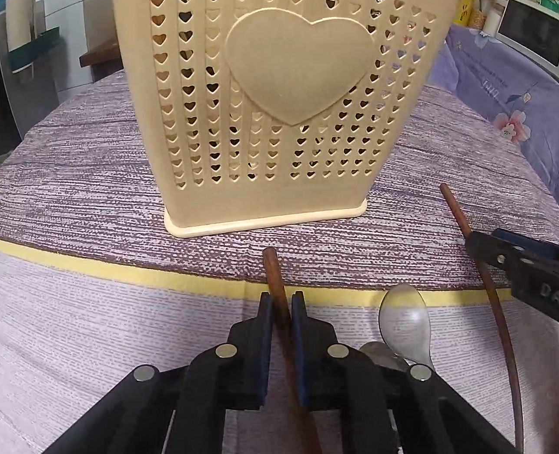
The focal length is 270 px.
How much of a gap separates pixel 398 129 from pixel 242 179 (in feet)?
0.279

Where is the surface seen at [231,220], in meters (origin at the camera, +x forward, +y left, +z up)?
(0.151, 0.027, 0.004)

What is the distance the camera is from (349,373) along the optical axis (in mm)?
64

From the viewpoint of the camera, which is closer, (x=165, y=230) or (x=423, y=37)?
(x=423, y=37)

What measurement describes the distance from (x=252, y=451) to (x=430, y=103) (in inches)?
18.70

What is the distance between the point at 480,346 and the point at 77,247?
0.261 metres

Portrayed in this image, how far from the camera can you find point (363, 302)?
135 mm

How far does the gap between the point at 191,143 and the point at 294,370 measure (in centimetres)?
10.9

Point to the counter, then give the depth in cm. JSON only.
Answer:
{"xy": [64, 323], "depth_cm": 10.3}

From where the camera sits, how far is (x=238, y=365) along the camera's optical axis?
0.239 ft

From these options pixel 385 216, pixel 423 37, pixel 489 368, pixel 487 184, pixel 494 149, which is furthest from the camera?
pixel 494 149

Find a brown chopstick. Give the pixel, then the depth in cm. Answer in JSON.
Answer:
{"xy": [277, 288], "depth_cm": 13.0}

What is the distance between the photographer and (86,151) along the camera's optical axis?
0.631ft

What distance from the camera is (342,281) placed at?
0.466 ft

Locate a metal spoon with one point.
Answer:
(377, 354)

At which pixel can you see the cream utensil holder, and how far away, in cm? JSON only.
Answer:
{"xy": [282, 115], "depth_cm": 10.3}

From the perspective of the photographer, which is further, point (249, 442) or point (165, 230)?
point (165, 230)

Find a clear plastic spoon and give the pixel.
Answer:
[406, 325]

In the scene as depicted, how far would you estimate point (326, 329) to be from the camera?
90mm

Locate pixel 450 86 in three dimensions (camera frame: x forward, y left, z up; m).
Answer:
(0.680, -0.583, 0.485)

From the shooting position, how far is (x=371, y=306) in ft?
0.439

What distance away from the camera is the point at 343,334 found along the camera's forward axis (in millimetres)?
123
